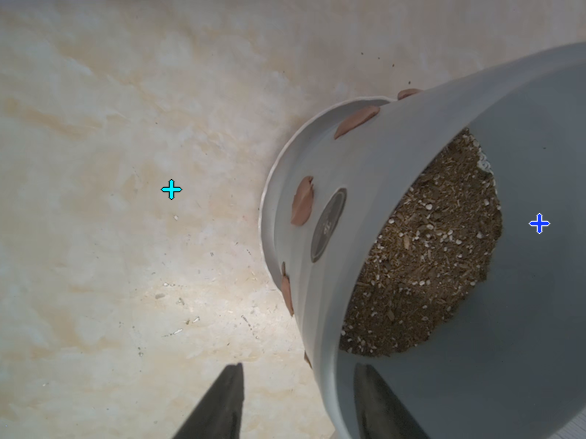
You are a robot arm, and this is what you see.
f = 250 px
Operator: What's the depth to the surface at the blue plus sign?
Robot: 16.0 cm.
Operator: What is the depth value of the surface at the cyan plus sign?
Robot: 21.5 cm.
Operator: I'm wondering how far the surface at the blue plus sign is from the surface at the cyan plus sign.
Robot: 27.3 cm.
